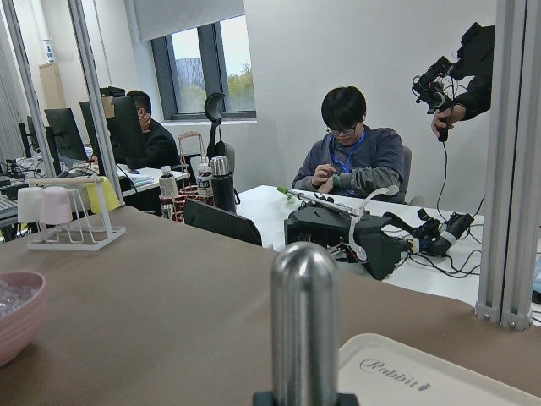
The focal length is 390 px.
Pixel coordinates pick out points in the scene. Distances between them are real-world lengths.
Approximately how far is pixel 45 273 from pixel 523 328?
3.070ft

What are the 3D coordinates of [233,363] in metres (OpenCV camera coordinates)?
(-0.053, 0.225, 0.544)

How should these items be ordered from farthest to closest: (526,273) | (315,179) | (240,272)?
1. (315,179)
2. (240,272)
3. (526,273)

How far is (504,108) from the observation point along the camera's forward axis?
485 millimetres

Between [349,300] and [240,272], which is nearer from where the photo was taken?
[349,300]

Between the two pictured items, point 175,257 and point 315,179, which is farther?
point 315,179

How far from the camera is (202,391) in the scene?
19.66 inches

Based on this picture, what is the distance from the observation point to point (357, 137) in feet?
6.10

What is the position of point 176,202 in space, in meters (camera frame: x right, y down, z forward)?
(-0.320, 0.003, 1.312)

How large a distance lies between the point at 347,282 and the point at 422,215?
0.43m

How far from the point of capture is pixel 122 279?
2.703 ft

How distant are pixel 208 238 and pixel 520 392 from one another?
2.366 feet

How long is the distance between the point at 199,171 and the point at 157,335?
2.717 feet

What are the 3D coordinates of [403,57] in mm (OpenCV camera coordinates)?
(797, -873, 2357)

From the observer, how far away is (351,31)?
2.53 meters

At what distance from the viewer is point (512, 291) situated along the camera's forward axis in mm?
540

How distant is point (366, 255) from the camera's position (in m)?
0.82

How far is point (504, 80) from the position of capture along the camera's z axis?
0.48 meters

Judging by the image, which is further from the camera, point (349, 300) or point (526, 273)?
point (349, 300)

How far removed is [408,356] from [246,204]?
1139mm

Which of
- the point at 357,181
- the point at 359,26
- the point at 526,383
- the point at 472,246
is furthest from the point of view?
the point at 359,26

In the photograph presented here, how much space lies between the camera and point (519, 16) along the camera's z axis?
0.45 metres

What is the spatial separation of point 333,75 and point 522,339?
7.980ft
